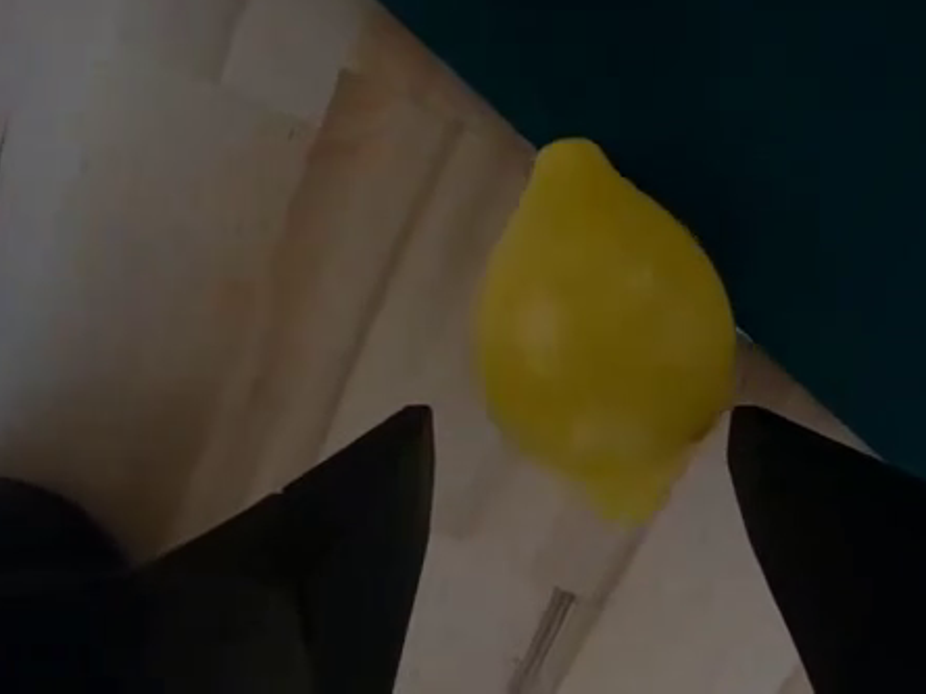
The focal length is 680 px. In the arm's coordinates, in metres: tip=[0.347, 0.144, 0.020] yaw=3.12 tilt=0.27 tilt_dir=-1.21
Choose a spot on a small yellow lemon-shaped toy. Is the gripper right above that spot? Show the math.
Small yellow lemon-shaped toy: pixel (603, 330)
Where the gripper would land: (586, 443)
Error right in the picture ≈ 0.003 m
Error up in the picture ≈ 0.019 m
Picture right, in the arm's axes = (cos(yaw), sin(yaw)) = (cos(3.12), sin(3.12)) = (-1.000, 0.022)
Picture up, in the arm's axes = (-sin(yaw), cos(yaw)) = (-0.022, -1.000)
Move = error right × picture right + error up × picture up = 0.003 × (-1.000, 0.022) + 0.019 × (-0.022, -1.000) = (-0.003, -0.019) m
Target = tip + move = (0.347, 0.144) + (-0.003, -0.019) = (0.344, 0.125) m
Distance to move = √((-0.003)² + (-0.019)²) = 0.019 m
Lined up (within 0.02 m)? 0.019 < 0.02, so yes
